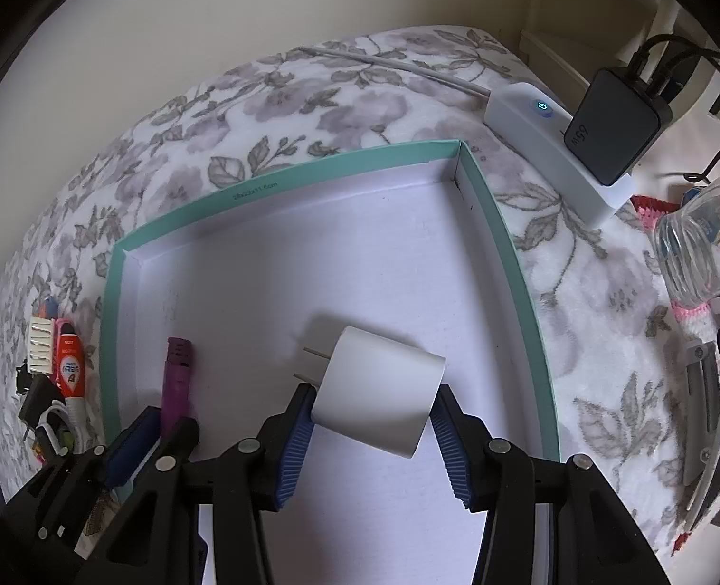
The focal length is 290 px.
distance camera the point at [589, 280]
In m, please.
Roughly 0.132 m.
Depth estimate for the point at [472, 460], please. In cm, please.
Looks like 6.7 cm.
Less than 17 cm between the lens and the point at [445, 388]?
yep
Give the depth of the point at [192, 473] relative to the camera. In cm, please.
6.3 cm from the camera.
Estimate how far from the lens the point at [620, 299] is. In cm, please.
12.5 cm.
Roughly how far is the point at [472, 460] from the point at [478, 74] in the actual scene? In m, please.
Approximately 0.294 m.
